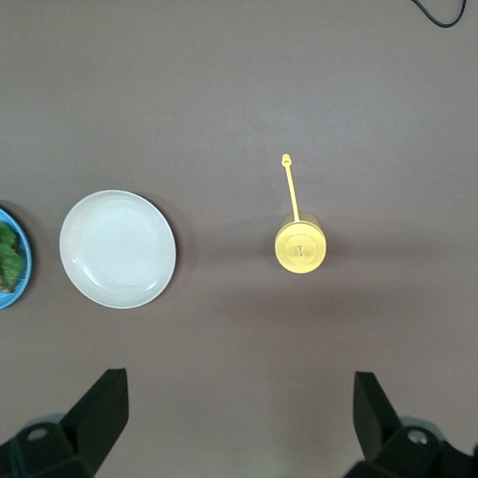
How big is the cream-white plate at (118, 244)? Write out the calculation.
Actual size ≈ 19.8 cm
Opposite edges: (118, 190), (118, 308)
Apparent size = 308 − 190 = 118 px
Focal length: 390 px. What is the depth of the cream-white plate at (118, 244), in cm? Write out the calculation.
Distance from the camera = focal length × actual size / apparent size = 390 × 19.8 / 118 = 65.4 cm
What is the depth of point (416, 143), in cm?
59.1
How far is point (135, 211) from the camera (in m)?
0.636
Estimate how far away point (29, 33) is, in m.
0.611
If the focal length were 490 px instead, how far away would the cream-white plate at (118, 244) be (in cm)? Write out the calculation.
Distance from the camera = focal length × actual size / apparent size = 490 × 19.8 / 118 = 82.2 cm
